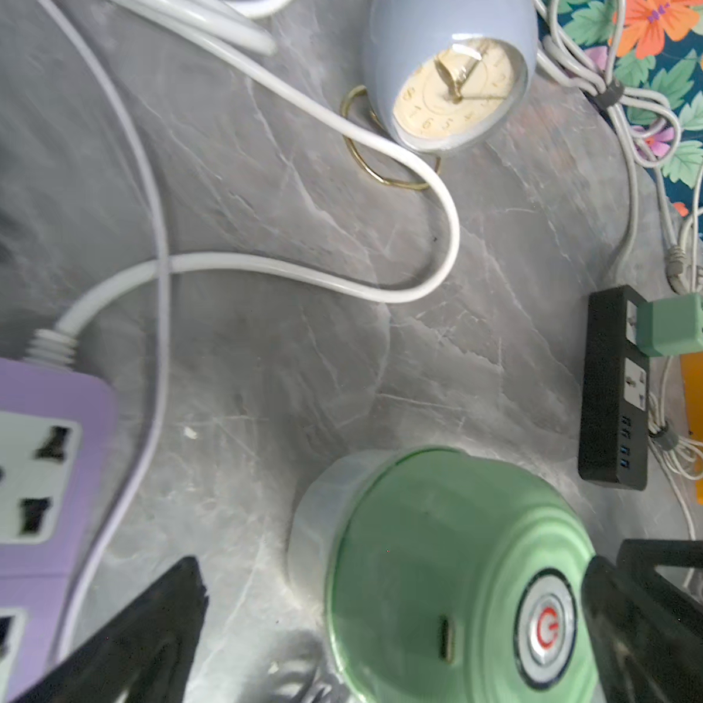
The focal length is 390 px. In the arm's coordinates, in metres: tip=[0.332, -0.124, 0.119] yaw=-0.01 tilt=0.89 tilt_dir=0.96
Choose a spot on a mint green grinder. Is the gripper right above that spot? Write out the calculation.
Mint green grinder: at (452, 579)
Going straight down, the gripper lands at: (267, 518)
Offset right in the picture ≈ 0.018 m
Offset up in the picture ≈ -0.004 m
Picture right, in the arm's axes = (cos(yaw), sin(yaw)) = (cos(-0.01), sin(-0.01)) = (1.000, -0.010)
Picture up, in the arm's axes = (-sin(yaw), cos(yaw)) = (0.010, 1.000)
Move = offset right · picture right + offset up · picture up = 0.018 · (1.000, -0.010) + (-0.004) · (0.010, 1.000) = (0.018, -0.004) m
Goal = tip + move = (0.332, -0.124) + (0.018, -0.004) = (0.350, -0.128) m
Length of the move = √(0.018² + (-0.004)²) = 0.018 m
Lined up (within 0.02 m)? 0.018 < 0.02, so yes
